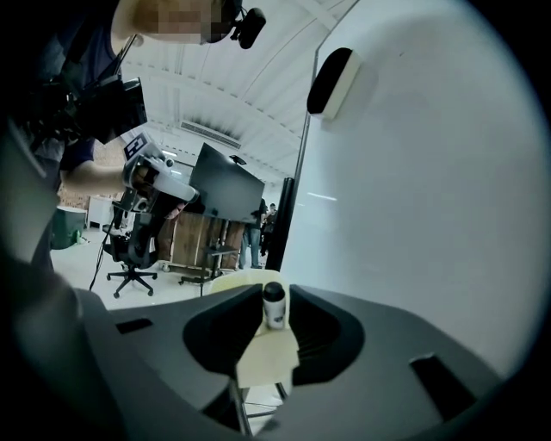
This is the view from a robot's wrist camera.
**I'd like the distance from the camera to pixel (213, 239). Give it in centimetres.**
Maybe 165.8 cm.

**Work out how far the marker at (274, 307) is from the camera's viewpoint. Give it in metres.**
The camera is 0.090 m from the marker at (274, 307).

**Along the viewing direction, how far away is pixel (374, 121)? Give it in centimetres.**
8.3 cm, roughly.

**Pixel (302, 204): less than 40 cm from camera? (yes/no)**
yes

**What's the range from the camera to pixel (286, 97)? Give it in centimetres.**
It's 158.1 cm away.

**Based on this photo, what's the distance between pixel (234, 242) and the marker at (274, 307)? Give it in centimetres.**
My estimate is 206.9 cm.

